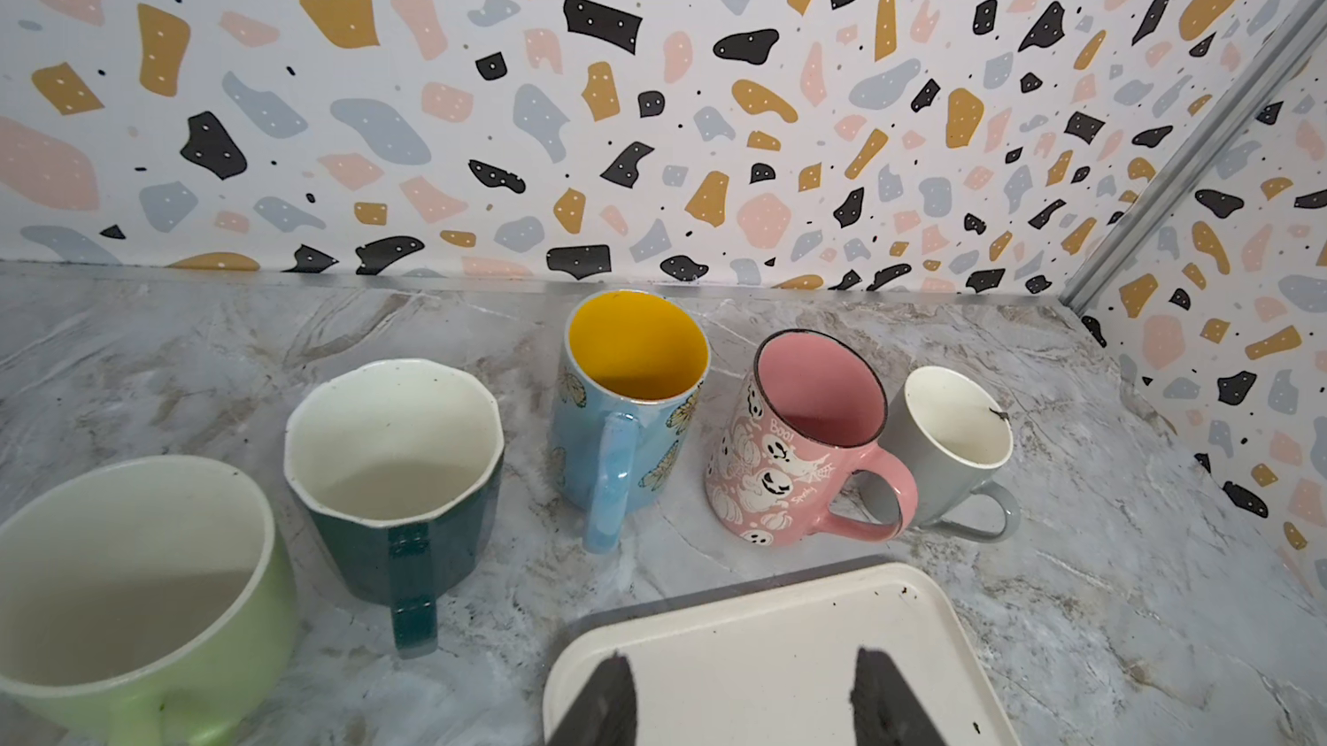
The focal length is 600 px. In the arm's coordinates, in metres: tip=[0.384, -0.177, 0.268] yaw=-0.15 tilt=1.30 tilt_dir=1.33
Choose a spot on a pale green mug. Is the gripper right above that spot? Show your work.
Pale green mug: at (119, 584)
Where the gripper would land: below the picture
Offset right in the picture ≈ -0.202 m
Offset up in the picture ≈ 0.086 m
Picture right, in the arm's axes = (cos(yaw), sin(yaw)) = (cos(-0.15), sin(-0.15)) = (0.989, -0.149)
Picture up, in the arm's axes = (-sin(yaw), cos(yaw)) = (0.149, 0.989)
Move = offset right × picture right + offset up × picture up = -0.202 × (0.989, -0.149) + 0.086 × (0.149, 0.989) = (-0.187, 0.115) m
Goal = tip + move = (0.384, -0.177) + (-0.187, 0.115) = (0.197, -0.062) m
Distance to move = √((-0.187)² + 0.115²) = 0.220 m
Lined up (within 0.02 m)? 0.220 ≥ 0.02, so no
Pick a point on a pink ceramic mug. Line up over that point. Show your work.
Pink ceramic mug: at (791, 456)
Where the gripper would land: below the picture
Offset right in the picture ≈ 0.079 m
Offset up in the picture ≈ 0.177 m
Picture right, in the arm's axes = (cos(yaw), sin(yaw)) = (cos(-0.15), sin(-0.15)) = (0.989, -0.149)
Picture up, in the arm's axes = (-sin(yaw), cos(yaw)) = (0.149, 0.989)
Move = offset right × picture right + offset up × picture up = 0.079 × (0.989, -0.149) + 0.177 × (0.149, 0.989) = (0.105, 0.163) m
Goal = tip + move = (0.384, -0.177) + (0.105, 0.163) = (0.489, -0.014) m
Distance to move = √(0.105² + 0.163²) = 0.194 m
Lined up already (within 0.02 m)? 0.194 ≥ 0.02, so no
